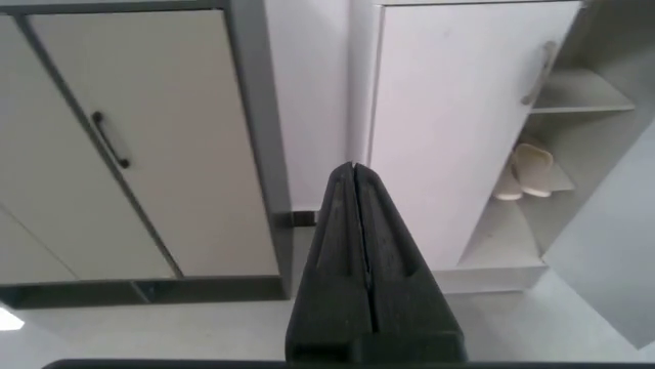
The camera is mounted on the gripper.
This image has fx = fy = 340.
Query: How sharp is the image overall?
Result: Slightly soft and blurry
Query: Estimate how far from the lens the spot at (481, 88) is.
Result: Approximately 18.6 inches
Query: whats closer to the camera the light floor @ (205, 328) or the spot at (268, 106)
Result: The spot at (268, 106)
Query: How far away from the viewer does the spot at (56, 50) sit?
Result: Approximately 16.8 inches
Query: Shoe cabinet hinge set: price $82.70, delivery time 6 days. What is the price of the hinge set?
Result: The hinge set costs $82.70.
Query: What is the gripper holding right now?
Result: Nothing, it's empty
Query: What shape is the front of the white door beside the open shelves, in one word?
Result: Rectangular
